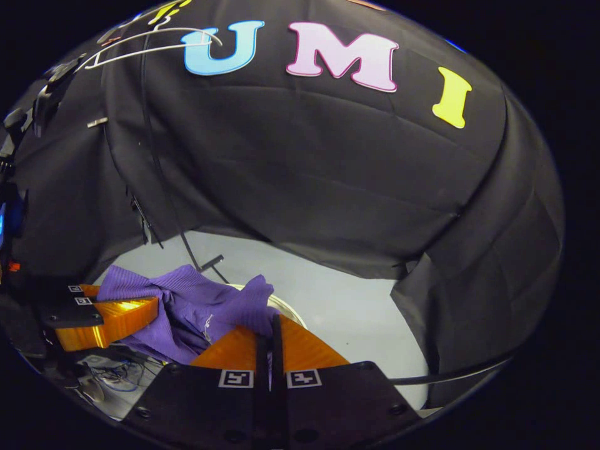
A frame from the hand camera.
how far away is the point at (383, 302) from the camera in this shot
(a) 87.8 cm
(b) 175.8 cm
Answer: a
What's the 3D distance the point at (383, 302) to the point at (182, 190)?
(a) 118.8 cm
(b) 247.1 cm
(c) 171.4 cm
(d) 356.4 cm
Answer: a
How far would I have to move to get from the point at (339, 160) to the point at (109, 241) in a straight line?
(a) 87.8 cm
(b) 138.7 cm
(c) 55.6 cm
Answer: b
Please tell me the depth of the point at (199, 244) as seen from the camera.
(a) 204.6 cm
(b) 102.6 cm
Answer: b
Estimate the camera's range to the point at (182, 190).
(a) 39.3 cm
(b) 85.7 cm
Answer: b
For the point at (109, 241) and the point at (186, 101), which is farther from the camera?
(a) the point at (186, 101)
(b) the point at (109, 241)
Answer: b
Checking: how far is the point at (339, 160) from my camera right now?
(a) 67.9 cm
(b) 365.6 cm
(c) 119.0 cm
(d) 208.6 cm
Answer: a
